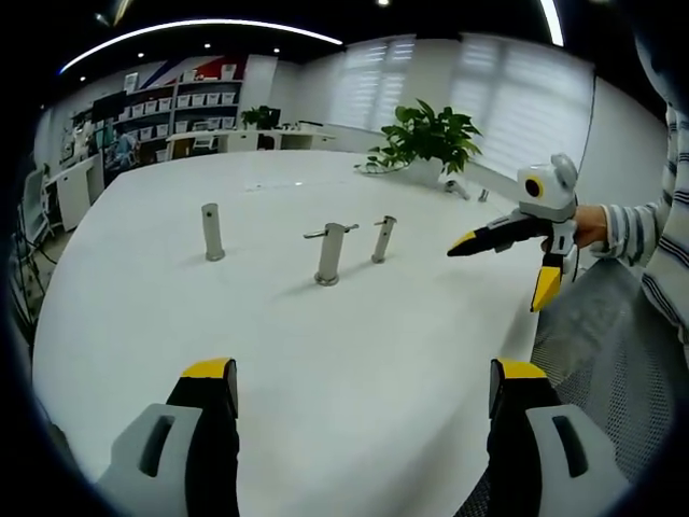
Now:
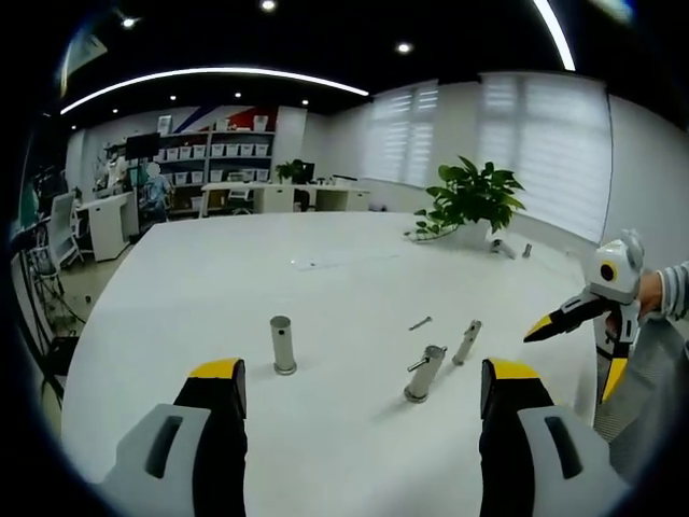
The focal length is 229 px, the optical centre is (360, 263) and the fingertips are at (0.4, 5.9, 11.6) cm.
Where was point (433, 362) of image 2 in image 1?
[333, 236]
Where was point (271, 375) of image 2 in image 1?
[201, 262]
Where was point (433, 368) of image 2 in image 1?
[335, 245]
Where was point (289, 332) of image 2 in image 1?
[216, 215]
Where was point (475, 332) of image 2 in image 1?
[388, 226]
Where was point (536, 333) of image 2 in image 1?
[460, 247]
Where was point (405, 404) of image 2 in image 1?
[313, 286]
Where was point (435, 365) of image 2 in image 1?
[336, 241]
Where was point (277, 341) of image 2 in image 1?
[206, 224]
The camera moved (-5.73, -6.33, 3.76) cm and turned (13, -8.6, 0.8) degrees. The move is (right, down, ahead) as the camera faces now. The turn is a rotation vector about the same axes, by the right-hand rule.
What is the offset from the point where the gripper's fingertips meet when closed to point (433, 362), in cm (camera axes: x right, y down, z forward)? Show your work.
Match in image 1: (333, 236)
Lens distortion: too large to triangulate
Estimated depth ~ 17.9 cm
Right of the camera ~ 6.4 cm
Down from the camera ~ 8.6 cm
Offset = (right, down, depth) - fingertips = (6.4, 8.6, 17.9) - (0.4, 5.9, 11.6) = (6.0, 2.7, 6.3) cm
Between the fingers? no
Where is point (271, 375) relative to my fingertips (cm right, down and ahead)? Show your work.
Match in image 1: (201, 262)
Lens distortion: too large to triangulate
Estimated depth ~ 20.7 cm
Right of the camera ~ -9.3 cm
Down from the camera ~ 11.8 cm
Offset = (right, down, depth) - fingertips = (-9.3, 11.8, 20.7) - (0.4, 5.9, 11.6) = (-9.7, 5.9, 9.1) cm
Between the fingers? no
